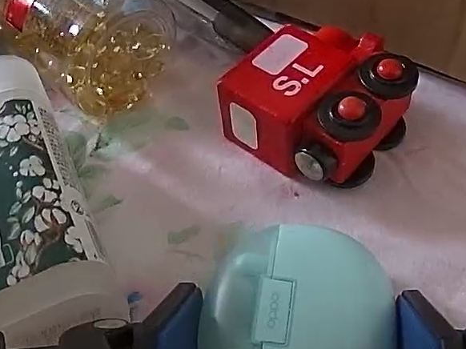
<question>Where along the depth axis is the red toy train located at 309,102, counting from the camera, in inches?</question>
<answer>6.9 inches</answer>
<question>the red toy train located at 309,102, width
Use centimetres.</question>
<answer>6.1 centimetres</answer>
